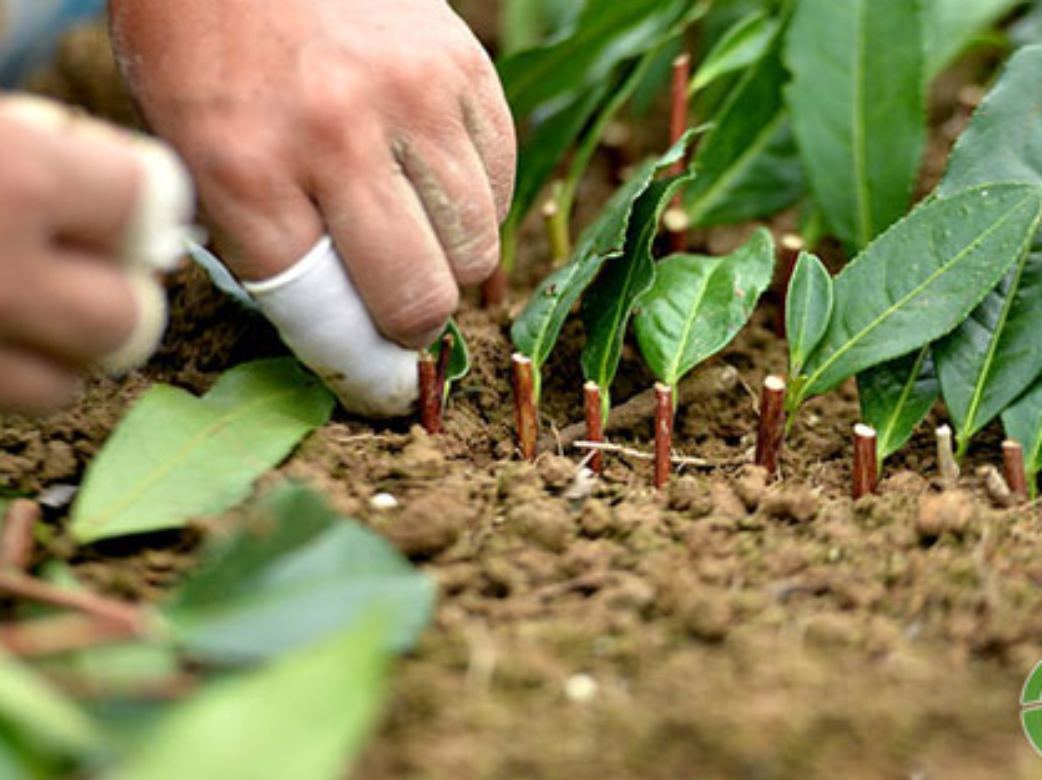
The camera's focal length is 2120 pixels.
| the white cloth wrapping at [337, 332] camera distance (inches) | 17.5 |
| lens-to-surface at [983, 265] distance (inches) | 18.2 |
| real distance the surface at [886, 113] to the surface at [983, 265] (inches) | 2.8 |
